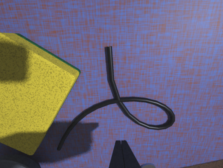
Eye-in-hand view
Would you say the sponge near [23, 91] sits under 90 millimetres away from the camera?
nope
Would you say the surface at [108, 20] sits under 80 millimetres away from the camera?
nope
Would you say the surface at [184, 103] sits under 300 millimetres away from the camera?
yep
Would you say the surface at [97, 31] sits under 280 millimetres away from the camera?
yep
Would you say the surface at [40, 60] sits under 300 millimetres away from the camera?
yep
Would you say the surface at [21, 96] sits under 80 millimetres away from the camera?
nope
